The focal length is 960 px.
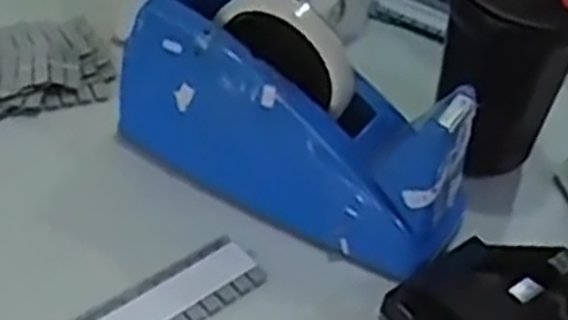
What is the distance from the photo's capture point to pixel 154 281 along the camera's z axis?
520 millimetres

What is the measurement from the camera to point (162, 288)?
52.0 cm

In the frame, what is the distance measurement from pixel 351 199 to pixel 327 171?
0.068ft

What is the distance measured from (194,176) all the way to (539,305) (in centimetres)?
22.0

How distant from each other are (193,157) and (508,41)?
0.20m

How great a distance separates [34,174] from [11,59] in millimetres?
97

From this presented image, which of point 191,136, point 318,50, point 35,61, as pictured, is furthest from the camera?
point 35,61

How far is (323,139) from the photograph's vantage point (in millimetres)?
526

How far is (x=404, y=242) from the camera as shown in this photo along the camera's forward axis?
53.3cm

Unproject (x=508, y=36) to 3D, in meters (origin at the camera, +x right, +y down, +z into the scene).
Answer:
(0.122, -0.067, 0.518)

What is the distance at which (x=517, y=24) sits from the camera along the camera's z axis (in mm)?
509

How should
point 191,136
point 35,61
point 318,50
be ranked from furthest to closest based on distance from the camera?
point 35,61
point 191,136
point 318,50

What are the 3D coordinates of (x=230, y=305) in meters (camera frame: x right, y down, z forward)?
(-0.029, 0.079, 0.521)

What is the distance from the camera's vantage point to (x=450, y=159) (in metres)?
0.51

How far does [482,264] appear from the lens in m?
0.51

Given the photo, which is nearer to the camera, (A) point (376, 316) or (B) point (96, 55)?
(A) point (376, 316)

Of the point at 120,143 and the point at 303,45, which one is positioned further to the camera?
the point at 120,143

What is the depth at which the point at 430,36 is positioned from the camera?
2.253ft

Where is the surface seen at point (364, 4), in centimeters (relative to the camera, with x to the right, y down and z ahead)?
(5.9, -11.5, 70.2)

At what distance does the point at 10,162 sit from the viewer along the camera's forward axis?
57.9 cm

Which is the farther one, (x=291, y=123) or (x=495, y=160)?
(x=495, y=160)

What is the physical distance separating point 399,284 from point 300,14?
15.7 centimetres
